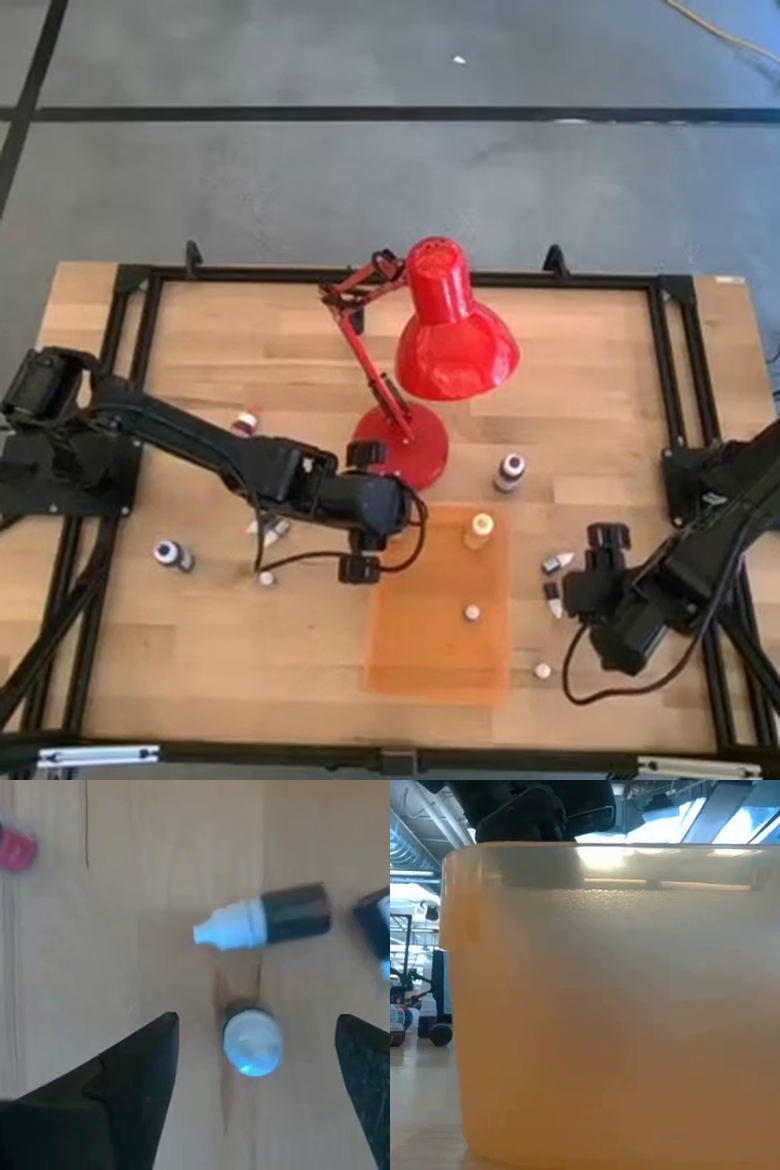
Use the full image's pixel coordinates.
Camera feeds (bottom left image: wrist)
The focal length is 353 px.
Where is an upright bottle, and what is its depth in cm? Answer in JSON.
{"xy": [252, 1040], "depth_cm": 10.1}
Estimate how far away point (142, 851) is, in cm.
13.2
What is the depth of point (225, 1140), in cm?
14.4
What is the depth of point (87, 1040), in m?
0.139
